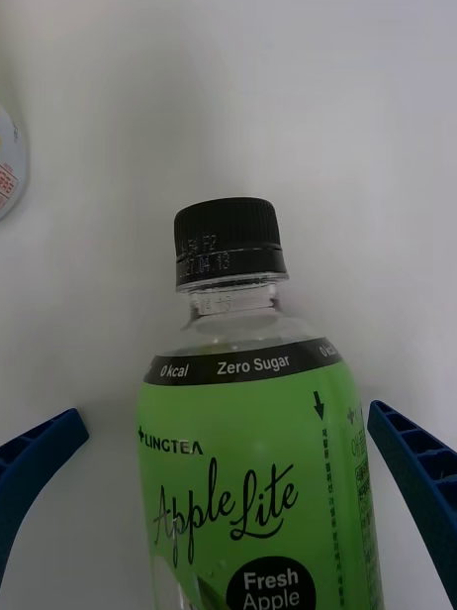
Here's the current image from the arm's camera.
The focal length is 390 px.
- Please compare pixel [356, 102] and pixel [434, 492] and say which is nearer to the camera.
- Pixel [434, 492]
- How far away does the green bottle at pixel [251, 452] sit from the point where this was shot?
- 82 mm
- How far into the scene is pixel [29, 191], counting from the camera?
- 137 mm
- How far apart, point to point, are the green bottle at pixel [251, 452] and pixel [29, 191]?
- 118 mm
- Depth estimate for pixel [392, 107], please.
- 154 mm
- How much distance separates the camera from pixel [446, 33]?
- 158 mm
- What is the depth value of pixel [375, 143]?
- 153 mm
